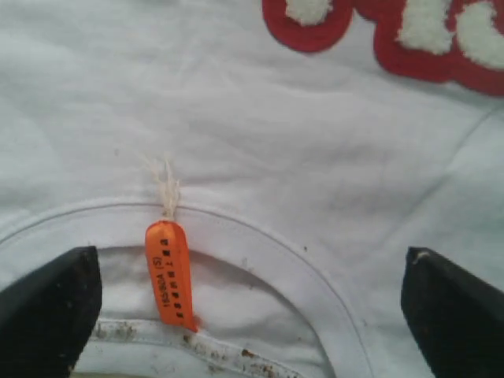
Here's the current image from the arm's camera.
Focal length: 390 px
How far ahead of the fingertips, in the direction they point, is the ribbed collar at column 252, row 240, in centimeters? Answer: About 4.7 cm
